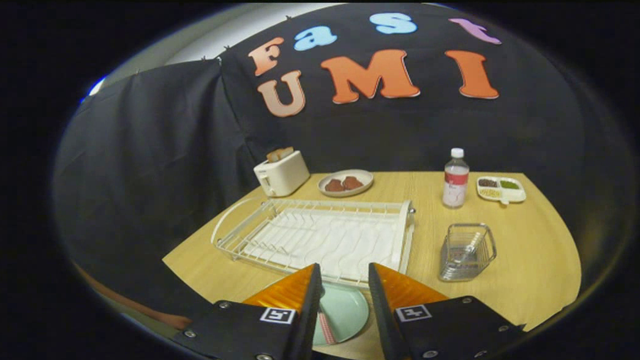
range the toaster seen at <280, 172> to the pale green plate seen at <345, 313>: 53cm
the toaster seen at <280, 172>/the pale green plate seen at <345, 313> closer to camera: the pale green plate
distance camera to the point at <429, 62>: 45cm
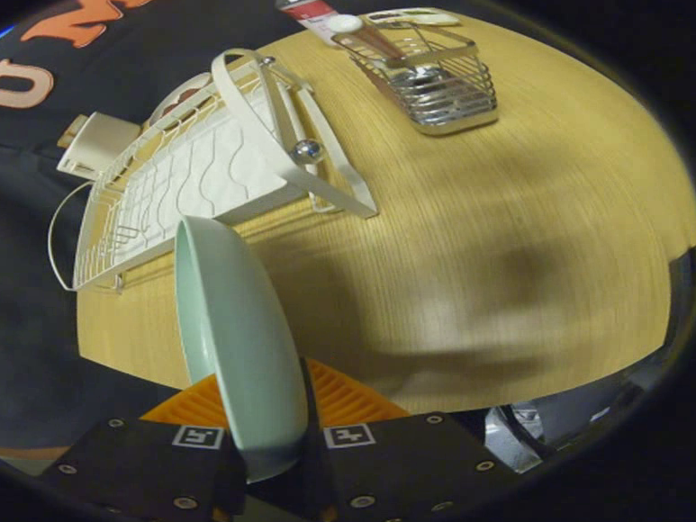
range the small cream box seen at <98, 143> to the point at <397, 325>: 66cm
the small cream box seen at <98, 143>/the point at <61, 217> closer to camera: the small cream box seen at <98, 143>
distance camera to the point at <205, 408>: 8cm
